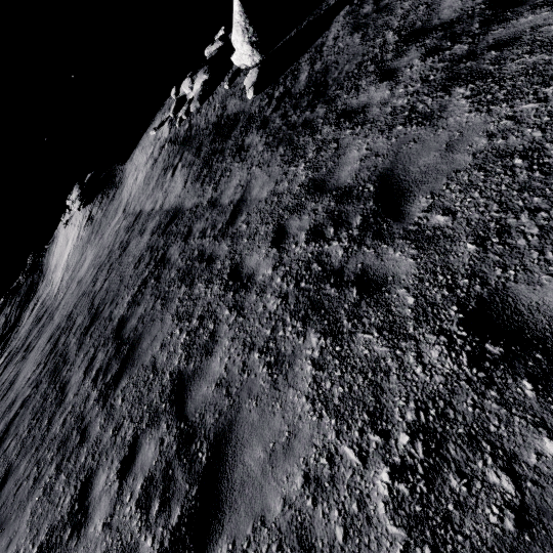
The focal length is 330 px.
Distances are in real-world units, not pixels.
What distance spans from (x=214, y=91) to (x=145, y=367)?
47.0 feet

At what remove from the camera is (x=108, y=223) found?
1826cm

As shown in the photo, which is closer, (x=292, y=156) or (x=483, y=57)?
(x=483, y=57)

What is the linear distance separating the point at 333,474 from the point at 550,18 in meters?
6.09

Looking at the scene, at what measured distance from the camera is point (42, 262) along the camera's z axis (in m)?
31.4

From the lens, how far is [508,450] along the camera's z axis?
6.67 feet

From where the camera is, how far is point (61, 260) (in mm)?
23926

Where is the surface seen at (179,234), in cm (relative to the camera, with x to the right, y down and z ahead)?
(-282, -122, 951)

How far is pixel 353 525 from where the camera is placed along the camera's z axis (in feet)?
7.50

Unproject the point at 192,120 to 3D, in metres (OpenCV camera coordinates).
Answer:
(-4.12, -7.53, 16.18)

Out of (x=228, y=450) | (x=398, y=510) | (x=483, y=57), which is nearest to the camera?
(x=398, y=510)

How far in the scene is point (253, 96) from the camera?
11.9 meters

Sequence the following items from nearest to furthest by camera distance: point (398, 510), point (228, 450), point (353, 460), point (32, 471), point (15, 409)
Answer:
point (398, 510)
point (353, 460)
point (228, 450)
point (32, 471)
point (15, 409)

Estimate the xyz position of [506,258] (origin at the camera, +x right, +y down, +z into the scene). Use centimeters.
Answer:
(194, -14, 284)

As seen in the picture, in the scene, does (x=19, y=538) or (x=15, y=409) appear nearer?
(x=19, y=538)

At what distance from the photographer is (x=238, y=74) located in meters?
14.6

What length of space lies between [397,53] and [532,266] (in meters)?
6.36

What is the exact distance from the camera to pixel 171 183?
524 inches

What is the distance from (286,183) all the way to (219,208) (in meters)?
2.44

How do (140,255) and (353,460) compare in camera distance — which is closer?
(353,460)

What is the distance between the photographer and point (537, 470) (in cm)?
190

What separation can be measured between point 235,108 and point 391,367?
1260 cm

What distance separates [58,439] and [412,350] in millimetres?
7196
